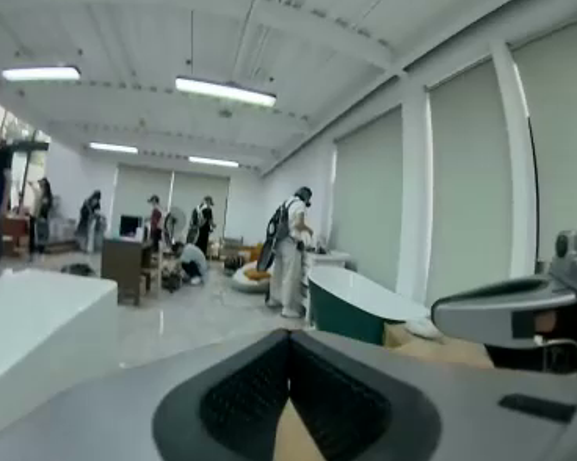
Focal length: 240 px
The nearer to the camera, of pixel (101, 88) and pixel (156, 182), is pixel (101, 88).
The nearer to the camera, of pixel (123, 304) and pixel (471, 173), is pixel (471, 173).
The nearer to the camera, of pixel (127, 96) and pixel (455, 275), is pixel (455, 275).
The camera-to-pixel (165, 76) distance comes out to 2.54 m.
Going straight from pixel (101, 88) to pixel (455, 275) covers 4.87 m.
